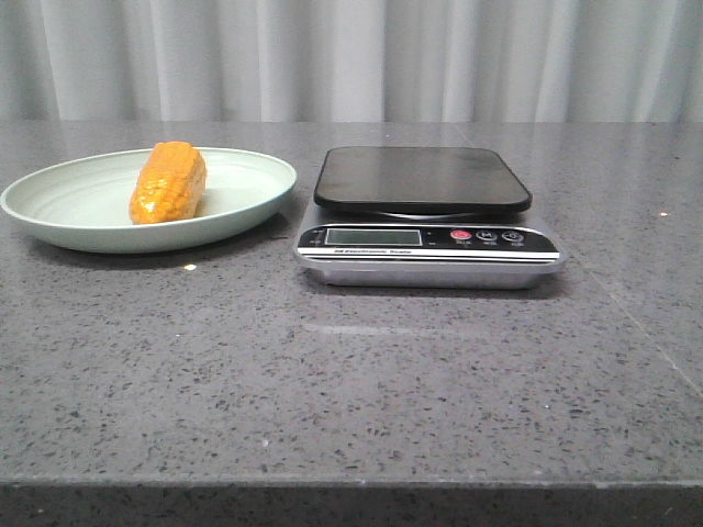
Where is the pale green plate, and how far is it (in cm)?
(84, 202), 42.5 cm
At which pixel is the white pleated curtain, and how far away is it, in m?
(62, 60), 0.736 m
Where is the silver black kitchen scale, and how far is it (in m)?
(422, 217), 0.331 m
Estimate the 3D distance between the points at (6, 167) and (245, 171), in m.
0.540
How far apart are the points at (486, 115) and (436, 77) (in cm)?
9.5
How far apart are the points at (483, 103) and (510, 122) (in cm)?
5.6
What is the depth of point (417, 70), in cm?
81.1
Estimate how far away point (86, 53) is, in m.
0.745
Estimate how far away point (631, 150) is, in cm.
77.8
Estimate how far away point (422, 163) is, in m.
0.825
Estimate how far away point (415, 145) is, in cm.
84.8
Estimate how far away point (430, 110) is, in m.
0.814
